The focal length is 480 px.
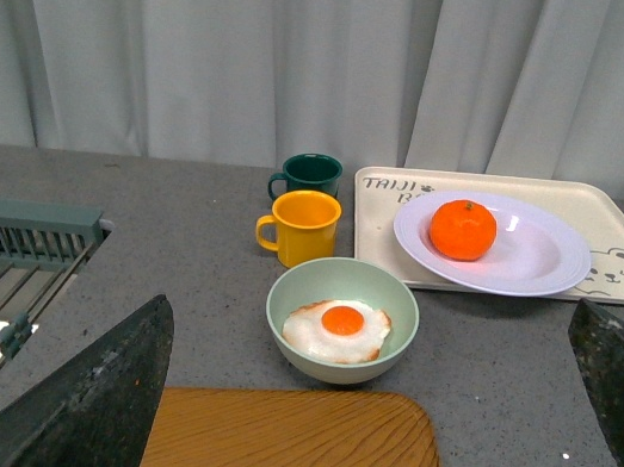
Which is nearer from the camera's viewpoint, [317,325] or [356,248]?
[317,325]

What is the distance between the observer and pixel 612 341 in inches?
3.37

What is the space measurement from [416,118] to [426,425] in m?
0.447

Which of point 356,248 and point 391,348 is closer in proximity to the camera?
point 391,348

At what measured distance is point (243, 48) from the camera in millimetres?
655

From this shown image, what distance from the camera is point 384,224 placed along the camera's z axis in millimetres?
633

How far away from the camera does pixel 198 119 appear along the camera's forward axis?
727 mm

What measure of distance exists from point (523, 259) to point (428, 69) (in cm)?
27.9

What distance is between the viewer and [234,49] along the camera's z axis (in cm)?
65.8

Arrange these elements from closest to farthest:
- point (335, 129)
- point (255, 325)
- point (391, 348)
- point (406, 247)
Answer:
point (391, 348), point (255, 325), point (406, 247), point (335, 129)

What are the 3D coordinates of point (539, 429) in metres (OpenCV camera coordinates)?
(0.187, 0.161, 0.386)

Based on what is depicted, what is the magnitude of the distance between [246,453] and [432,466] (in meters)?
0.137

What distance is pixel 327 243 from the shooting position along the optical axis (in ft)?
1.750

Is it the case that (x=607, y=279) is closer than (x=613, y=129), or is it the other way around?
(x=607, y=279)

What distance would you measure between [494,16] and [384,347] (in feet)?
1.486

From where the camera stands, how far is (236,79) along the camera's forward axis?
2.237 ft

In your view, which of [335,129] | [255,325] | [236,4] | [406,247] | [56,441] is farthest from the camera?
[335,129]

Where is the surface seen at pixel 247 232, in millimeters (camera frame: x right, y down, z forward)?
(-82, -1, 612)

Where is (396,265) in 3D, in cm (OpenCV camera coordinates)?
(10.0, 3.7, 56.0)

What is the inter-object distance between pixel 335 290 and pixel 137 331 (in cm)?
40.0

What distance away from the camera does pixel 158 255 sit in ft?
1.861

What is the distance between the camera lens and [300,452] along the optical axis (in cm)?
35.3

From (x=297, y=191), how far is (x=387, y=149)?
0.734 feet
